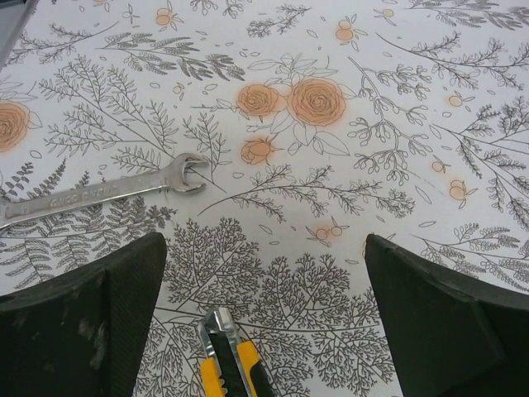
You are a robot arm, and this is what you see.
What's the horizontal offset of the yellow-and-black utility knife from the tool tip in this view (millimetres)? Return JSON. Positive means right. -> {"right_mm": -15}
